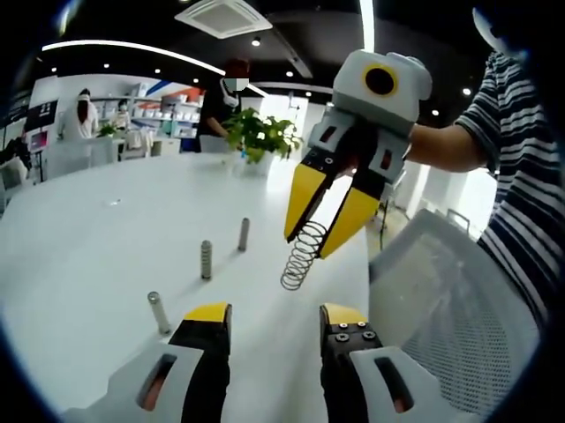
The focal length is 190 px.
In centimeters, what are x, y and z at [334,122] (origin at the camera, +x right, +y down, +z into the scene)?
(4.6, -8.1, 13.9)

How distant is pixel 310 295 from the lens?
0.245 metres

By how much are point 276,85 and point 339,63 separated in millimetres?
2056

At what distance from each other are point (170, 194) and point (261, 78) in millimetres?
5222

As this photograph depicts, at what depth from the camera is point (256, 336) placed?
17.0cm

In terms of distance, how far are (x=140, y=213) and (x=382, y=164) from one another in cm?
44.1

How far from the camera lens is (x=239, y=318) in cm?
18.7

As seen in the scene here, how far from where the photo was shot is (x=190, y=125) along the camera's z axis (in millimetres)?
4042

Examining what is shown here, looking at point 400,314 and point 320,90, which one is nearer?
point 400,314

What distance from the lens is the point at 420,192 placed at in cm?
371.6

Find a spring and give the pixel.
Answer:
(302, 256)

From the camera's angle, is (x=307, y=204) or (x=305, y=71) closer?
(x=307, y=204)

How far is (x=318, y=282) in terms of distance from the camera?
10.80 inches

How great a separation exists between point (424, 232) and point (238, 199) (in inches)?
18.82

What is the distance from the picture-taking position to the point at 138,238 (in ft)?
0.851

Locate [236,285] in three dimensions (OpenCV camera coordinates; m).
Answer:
(-0.059, 0.090, 0.234)

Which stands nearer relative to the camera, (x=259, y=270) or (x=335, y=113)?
(x=335, y=113)

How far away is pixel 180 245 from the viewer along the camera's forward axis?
0.279 m
